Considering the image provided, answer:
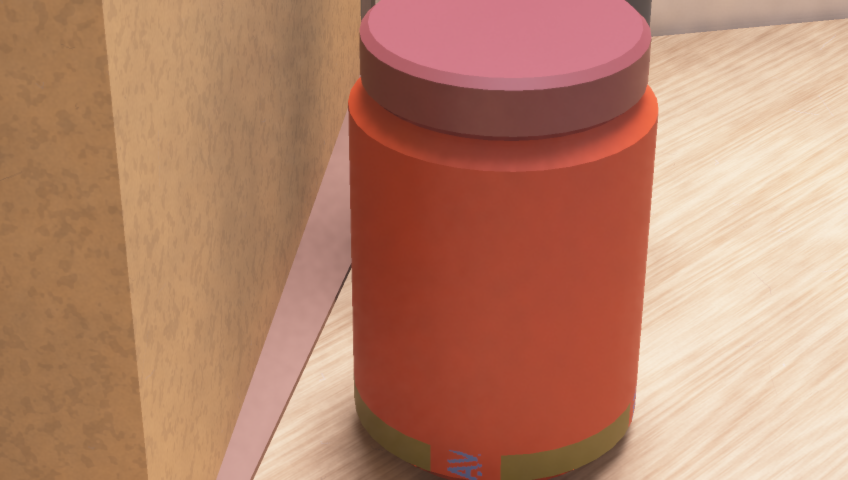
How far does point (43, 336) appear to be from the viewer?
1.106 feet

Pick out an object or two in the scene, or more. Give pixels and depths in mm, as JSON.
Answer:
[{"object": "jar", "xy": [500, 231], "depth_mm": 377}]

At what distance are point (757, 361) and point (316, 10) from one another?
6.76 inches

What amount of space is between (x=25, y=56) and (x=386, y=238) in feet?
0.36

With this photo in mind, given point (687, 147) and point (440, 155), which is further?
point (687, 147)

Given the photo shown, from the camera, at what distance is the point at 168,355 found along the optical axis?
363mm

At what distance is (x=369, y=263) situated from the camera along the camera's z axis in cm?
40.2

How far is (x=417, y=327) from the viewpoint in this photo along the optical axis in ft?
1.30

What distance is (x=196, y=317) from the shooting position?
387 millimetres

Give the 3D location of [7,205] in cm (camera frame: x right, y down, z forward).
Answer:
(-7.9, -0.7, 32.3)

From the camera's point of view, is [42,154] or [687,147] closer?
[42,154]

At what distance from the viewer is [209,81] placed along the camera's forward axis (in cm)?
38.6

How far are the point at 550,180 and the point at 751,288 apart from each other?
0.488ft

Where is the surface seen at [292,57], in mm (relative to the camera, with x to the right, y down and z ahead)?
(-38, -52, 488)

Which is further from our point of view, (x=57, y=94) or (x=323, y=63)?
(x=323, y=63)

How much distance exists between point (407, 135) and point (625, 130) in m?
0.05

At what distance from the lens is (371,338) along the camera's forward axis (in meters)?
0.41

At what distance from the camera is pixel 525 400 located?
400 mm
